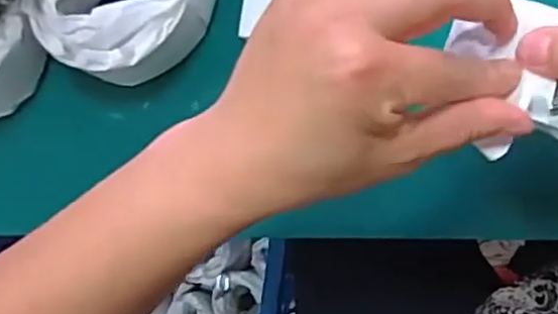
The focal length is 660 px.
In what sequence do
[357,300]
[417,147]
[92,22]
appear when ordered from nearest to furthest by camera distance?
[417,147], [92,22], [357,300]

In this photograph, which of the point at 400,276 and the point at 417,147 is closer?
the point at 417,147

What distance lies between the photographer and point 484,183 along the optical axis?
1.261 feet

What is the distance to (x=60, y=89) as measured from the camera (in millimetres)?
465

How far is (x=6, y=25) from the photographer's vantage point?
0.425m

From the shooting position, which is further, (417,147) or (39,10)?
(39,10)

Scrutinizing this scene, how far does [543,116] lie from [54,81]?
323 millimetres

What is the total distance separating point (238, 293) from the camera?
109.3cm

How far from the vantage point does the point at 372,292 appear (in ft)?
1.900

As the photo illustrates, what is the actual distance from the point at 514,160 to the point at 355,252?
229mm

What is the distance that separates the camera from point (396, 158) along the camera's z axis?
243mm

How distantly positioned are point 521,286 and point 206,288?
0.688 m

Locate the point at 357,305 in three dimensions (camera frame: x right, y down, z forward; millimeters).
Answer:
(70, 130, 572)

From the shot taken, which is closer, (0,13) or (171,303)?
(0,13)

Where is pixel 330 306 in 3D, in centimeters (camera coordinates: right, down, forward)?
(4.5, 12.7, 55.8)

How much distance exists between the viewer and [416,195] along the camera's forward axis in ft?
1.317

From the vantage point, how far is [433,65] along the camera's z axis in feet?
0.757

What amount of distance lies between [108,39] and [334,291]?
280 millimetres

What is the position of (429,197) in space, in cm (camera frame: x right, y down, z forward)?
(9.3, 2.5, 39.9)

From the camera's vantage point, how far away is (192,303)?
1.084 m

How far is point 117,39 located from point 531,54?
24.3 centimetres

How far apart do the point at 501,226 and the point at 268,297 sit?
1.260 ft

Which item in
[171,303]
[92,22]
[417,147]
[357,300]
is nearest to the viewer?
[417,147]
